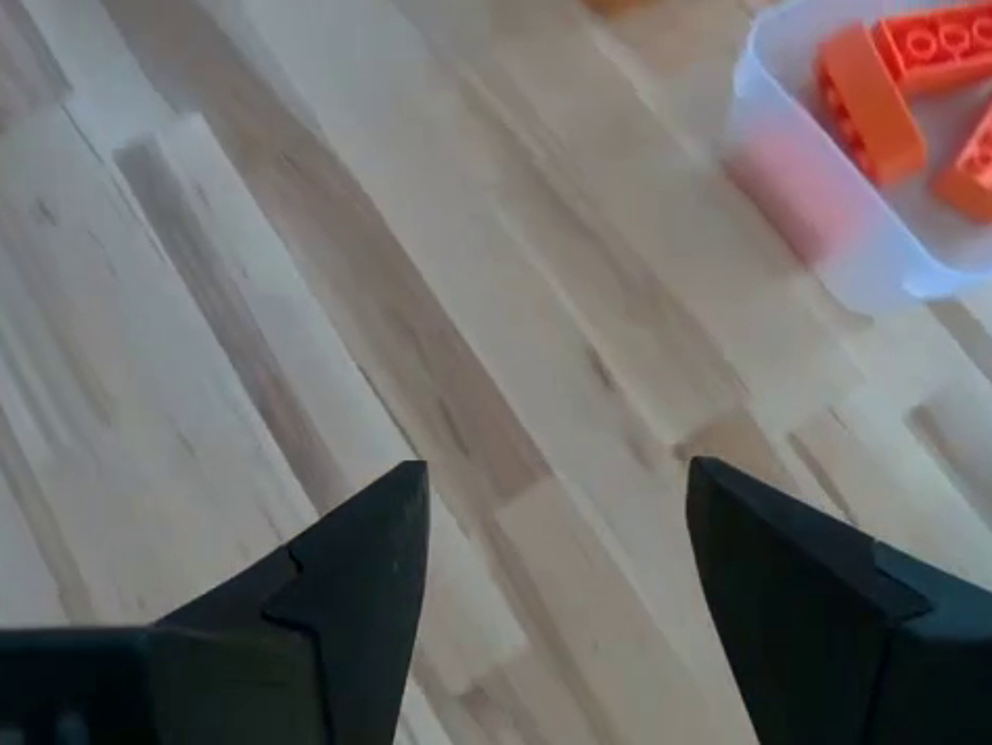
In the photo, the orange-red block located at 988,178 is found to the right of the gripper.
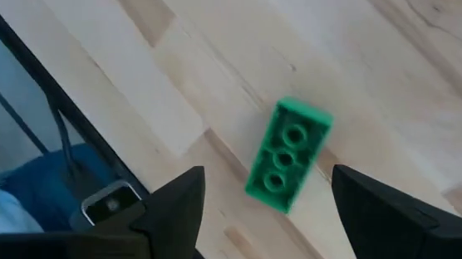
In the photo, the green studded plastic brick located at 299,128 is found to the right of the gripper.
